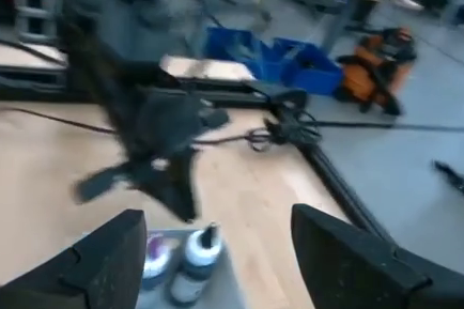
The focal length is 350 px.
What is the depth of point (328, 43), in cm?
285.3
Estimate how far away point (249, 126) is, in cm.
62.1
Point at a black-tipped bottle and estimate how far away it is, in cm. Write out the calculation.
Pixel: (202, 247)
Endpoints: (182, 259), (212, 271)
Apparent span = √((212 − 182)² + (271 − 259)²) = 32 px
Real span ≈ 2.8 cm
Distance = focal length × real span ÷ apparent span = 350 × 2.8 ÷ 32 = 30.6 cm
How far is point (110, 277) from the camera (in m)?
0.07
